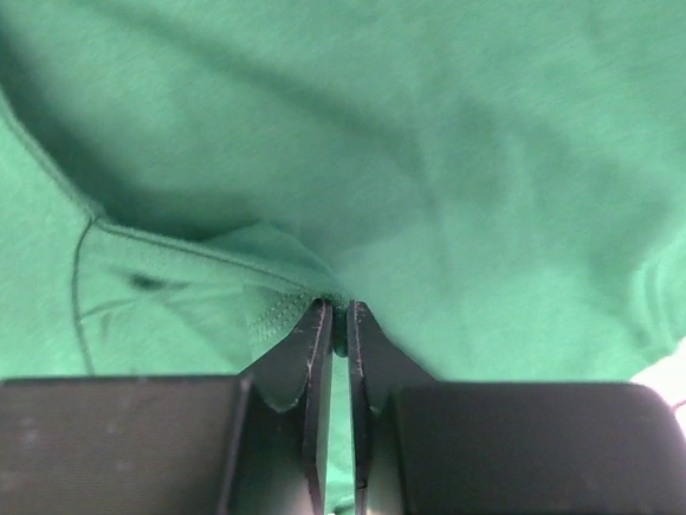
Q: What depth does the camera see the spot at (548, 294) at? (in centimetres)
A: Around 22.6 centimeters.
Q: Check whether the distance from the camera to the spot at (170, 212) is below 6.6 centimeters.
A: No.
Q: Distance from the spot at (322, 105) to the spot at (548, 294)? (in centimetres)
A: Around 14.9 centimeters.
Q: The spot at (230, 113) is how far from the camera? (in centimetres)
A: Around 14.1 centimeters.
